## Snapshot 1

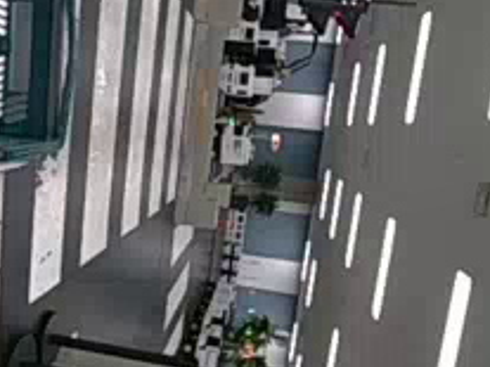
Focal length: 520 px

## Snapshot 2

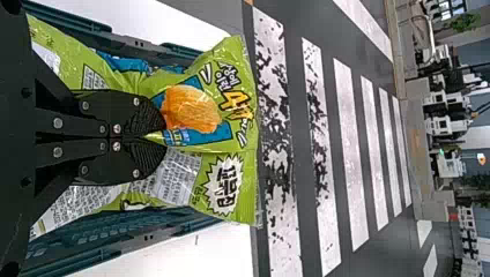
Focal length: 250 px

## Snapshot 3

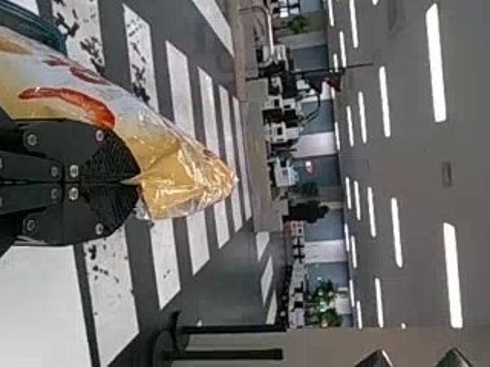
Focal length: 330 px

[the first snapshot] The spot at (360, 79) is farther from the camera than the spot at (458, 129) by 5.4 m.
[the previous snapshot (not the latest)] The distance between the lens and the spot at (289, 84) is 2.2 m.
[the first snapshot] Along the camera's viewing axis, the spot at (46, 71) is 0.5 m out.
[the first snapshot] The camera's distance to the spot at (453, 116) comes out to 5.1 m.
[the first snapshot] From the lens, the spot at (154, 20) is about 4.4 m away.
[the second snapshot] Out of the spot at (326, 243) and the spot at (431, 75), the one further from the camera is the spot at (431, 75).
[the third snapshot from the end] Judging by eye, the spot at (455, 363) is 4.1 m from the camera.
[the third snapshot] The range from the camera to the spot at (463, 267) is 3.5 m.
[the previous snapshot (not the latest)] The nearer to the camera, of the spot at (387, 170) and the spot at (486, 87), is the spot at (387, 170).
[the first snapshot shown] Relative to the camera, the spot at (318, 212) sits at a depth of 12.6 m.
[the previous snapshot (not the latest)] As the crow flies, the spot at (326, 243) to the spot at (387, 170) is 2.5 m.
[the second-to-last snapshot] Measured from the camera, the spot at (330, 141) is 2.7 m away.
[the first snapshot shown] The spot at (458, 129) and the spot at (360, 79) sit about 5.6 m from each other.
